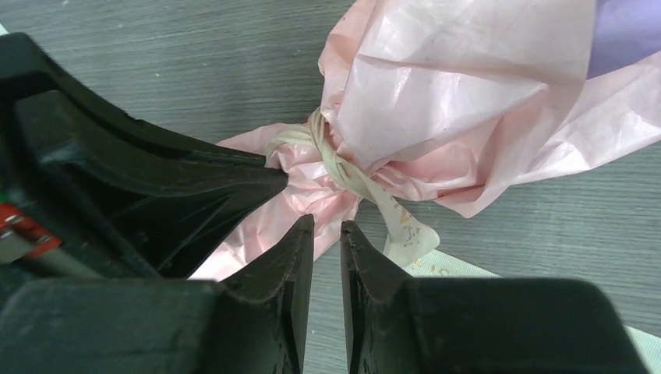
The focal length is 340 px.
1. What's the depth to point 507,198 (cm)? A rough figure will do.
19 cm
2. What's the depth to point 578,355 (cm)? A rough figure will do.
3 cm
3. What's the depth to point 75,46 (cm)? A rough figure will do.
28 cm
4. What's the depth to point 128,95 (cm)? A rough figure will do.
27 cm
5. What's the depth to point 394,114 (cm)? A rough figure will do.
13 cm
